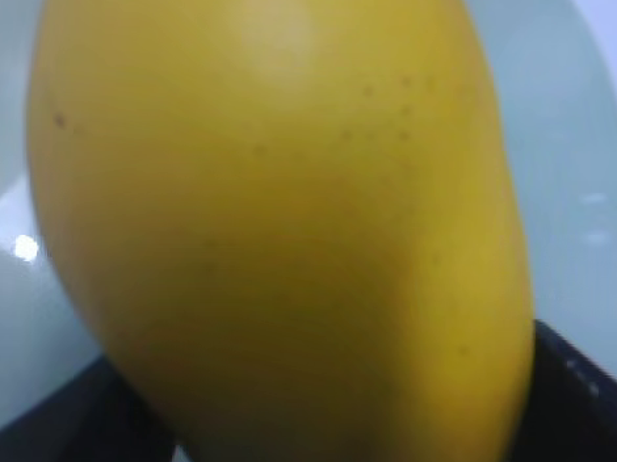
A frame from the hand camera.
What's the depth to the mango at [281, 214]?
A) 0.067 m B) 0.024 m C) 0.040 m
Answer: A
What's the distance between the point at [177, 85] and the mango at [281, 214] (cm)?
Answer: 1.7 cm
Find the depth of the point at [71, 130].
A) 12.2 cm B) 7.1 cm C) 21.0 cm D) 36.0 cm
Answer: B
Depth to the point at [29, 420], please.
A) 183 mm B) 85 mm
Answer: B
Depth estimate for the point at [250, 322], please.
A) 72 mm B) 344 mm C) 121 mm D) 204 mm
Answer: A
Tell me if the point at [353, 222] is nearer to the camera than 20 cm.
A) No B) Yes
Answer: B
